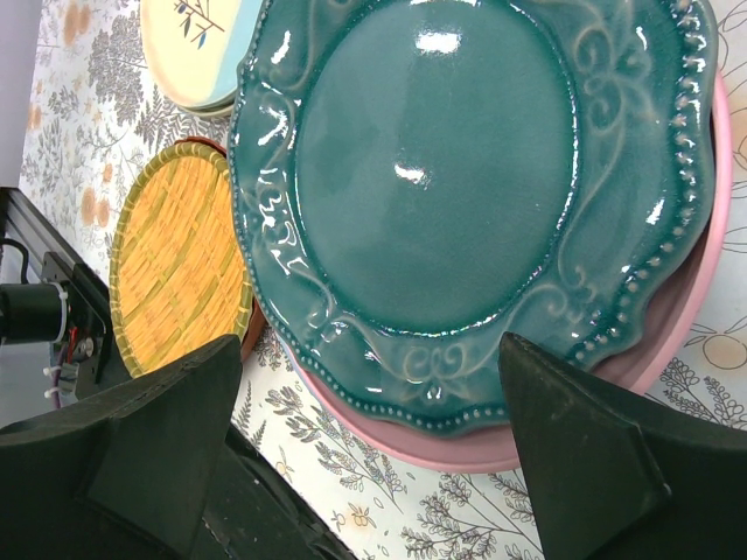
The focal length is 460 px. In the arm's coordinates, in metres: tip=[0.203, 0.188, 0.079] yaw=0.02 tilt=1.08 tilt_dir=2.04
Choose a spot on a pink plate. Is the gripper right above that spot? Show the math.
Pink plate: pixel (486, 449)
Spot straight below the gripper: (436, 337)
Offset right in the picture ≈ 0.023 m
Offset up in the picture ≈ -0.038 m
Picture right, in the arm's axes = (cos(yaw), sin(yaw)) = (cos(0.02), sin(0.02)) = (1.000, 0.020)
Picture up, in the arm's axes = (-sin(yaw), cos(yaw)) = (-0.020, 1.000)
Move = offset right × picture right + offset up × picture up = 0.023 × (1.000, 0.020) + (-0.038) × (-0.020, 1.000) = (0.024, -0.038) m
New position = tip + move = (0.203, 0.188) + (0.024, -0.038) = (0.227, 0.150) m
Length of the move = √(0.024² + (-0.038)²) = 0.045 m
Lined up (within 0.02 m)? 0.045 ≥ 0.02, so no
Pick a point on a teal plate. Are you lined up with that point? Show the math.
Teal plate: pixel (460, 172)
Spot straight below the gripper: (436, 337)
Offset right in the picture ≈ 0.015 m
Offset up in the picture ≈ 0.061 m
Picture right, in the arm's axes = (cos(yaw), sin(yaw)) = (cos(0.02), sin(0.02)) = (1.000, 0.020)
Picture up, in the arm's axes = (-sin(yaw), cos(yaw)) = (-0.020, 1.000)
Move = offset right × picture right + offset up × picture up = 0.015 × (1.000, 0.020) + 0.061 × (-0.020, 1.000) = (0.014, 0.061) m
New position = tip + move = (0.203, 0.188) + (0.014, 0.061) = (0.217, 0.249) m
Length of the move = √(0.014² + 0.061²) = 0.063 m
Lined up (within 0.02 m)? 0.063 ≥ 0.02, so no
